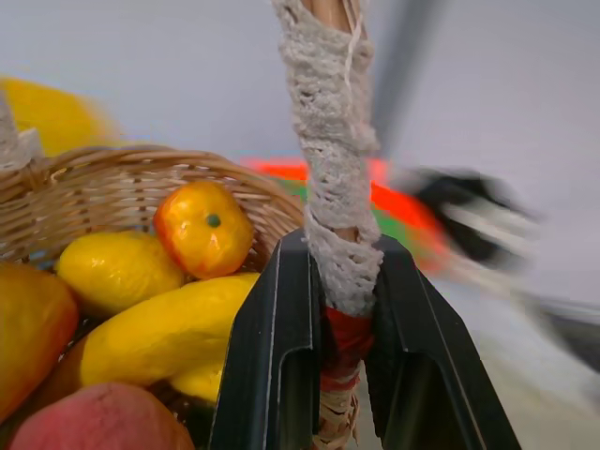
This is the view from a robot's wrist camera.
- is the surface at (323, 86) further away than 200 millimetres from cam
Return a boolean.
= false
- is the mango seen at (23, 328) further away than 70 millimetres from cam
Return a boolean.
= true
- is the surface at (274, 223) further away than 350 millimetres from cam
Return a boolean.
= false
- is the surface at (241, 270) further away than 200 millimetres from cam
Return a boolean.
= true
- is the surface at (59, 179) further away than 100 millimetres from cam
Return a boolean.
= true
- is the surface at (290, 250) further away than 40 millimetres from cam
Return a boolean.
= true
